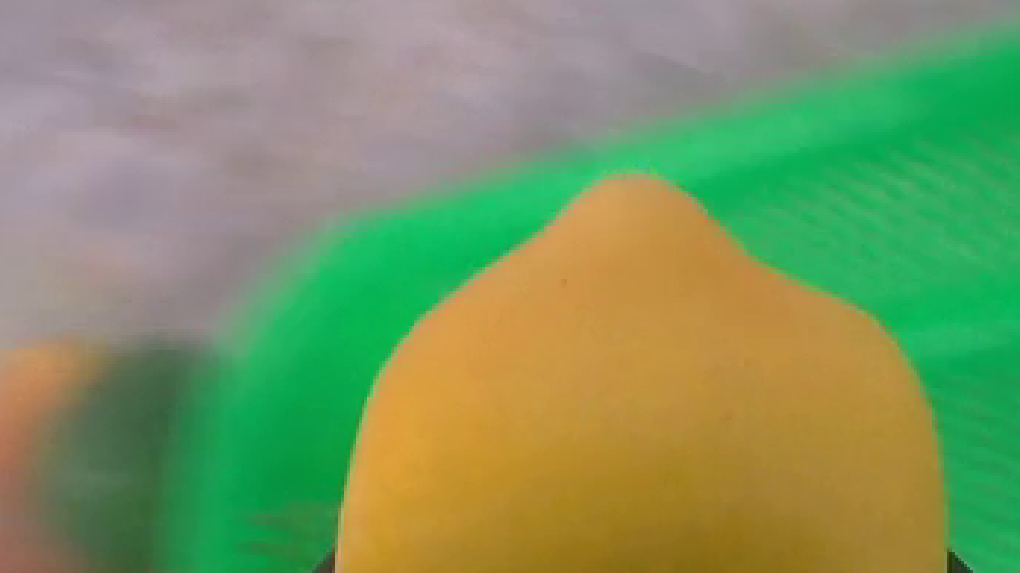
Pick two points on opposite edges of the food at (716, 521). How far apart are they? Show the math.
Real size ≈ 3.9 cm
Edges: (342, 521), (942, 521)
Size in the image = 942 - 342 = 600 px
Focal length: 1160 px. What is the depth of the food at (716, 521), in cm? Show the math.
Depth = focal length · real size / size in the image = 1160 · 3.9 / 600 = 7.5 cm
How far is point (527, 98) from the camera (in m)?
0.417
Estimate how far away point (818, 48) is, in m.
0.368
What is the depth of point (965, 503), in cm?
30.0
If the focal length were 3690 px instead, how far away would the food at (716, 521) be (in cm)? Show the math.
Depth = focal length · real size / size in the image = 3690 · 3.9 / 600 = 24.0 cm
